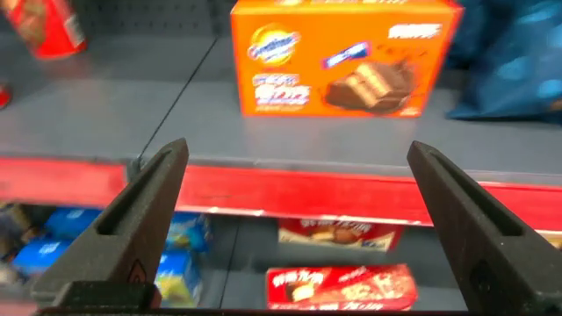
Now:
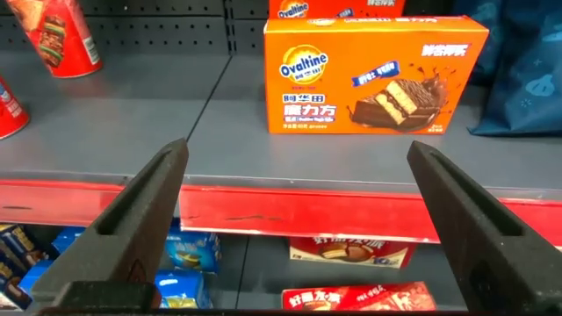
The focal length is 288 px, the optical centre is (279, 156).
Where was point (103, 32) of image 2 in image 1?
[87, 13]
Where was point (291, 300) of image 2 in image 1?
[275, 279]
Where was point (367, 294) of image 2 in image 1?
[349, 275]
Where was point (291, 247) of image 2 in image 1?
[280, 229]
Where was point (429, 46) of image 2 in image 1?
[397, 27]
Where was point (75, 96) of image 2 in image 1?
[57, 78]
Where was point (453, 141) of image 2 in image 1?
[429, 125]
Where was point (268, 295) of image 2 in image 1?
[256, 275]
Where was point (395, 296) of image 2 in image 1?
[377, 277]
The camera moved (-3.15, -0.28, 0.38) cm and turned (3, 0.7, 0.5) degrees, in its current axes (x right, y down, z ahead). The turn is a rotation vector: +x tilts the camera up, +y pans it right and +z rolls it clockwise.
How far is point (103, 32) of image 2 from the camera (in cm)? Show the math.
Same point in image 1: (87, 13)
Lens distortion: small
Without the rotation = (87, 13) rotated by (-3, -0.7, -0.5) degrees = (85, 32)
Shift in x = 85 − 103 = -18 px
Pixels from centre = 85 − 279 = -194 px
Depth = (focal length × move right − pixels from centre × move ahead) / shift = (288 × (-3.15) − (-194) × 0.38) / (-18) = (-907.2 − (-73.72)) / (-18) = -833.48 / (-18) = 46.3 cm
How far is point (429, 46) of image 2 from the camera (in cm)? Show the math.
Same point in image 1: (397, 27)
Lens distortion: small
Without the rotation = (397, 27) rotated by (-3, -0.7, -0.5) degrees = (389, 44)
Shift in x = 389 − 429 = -40 px
Pixels from centre = 389 − 279 = 110 px
Depth = (focal length × move right − pixels from centre × move ahead) / shift = (288 × (-3.15) − 110 × 0.38) / (-40) = (-907.2 − 41.8) / (-40) = -949 / (-40) = 23.7 cm
